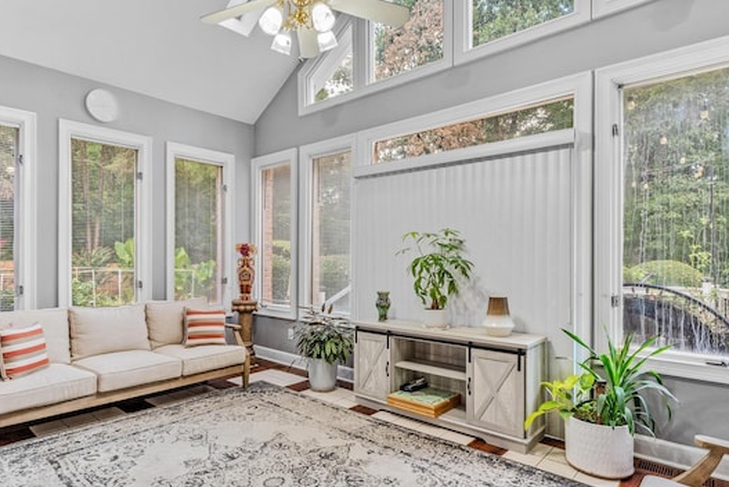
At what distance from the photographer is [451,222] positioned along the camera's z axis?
3895mm

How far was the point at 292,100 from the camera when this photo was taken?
17.9ft

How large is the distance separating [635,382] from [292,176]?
12.8 feet

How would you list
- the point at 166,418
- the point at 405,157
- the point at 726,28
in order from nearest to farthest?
1. the point at 726,28
2. the point at 166,418
3. the point at 405,157

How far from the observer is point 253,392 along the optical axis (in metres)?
4.20

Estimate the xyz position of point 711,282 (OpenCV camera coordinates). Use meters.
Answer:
(2.16, 0.25, 2.98)

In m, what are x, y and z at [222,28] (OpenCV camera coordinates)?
(-1.46, -2.19, 4.64)

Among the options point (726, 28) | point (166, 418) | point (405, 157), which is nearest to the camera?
point (726, 28)

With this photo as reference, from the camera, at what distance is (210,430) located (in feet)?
10.6

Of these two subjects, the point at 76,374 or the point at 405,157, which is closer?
the point at 76,374

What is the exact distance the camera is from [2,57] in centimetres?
379

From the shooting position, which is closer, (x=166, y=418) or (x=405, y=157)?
(x=166, y=418)

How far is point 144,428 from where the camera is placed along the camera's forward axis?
3.26 metres

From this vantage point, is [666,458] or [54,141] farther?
[54,141]

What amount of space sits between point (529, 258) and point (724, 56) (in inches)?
64.1

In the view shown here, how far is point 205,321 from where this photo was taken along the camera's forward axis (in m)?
4.34

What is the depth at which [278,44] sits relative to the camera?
2.89 m

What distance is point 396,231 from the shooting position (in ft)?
13.9

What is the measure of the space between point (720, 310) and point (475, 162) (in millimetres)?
1872

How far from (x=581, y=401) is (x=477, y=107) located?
238cm

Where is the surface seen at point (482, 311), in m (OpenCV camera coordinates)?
(0.94, 0.56, 3.70)

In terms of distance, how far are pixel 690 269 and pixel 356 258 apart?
2.64 m

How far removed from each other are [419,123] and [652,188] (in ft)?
6.29
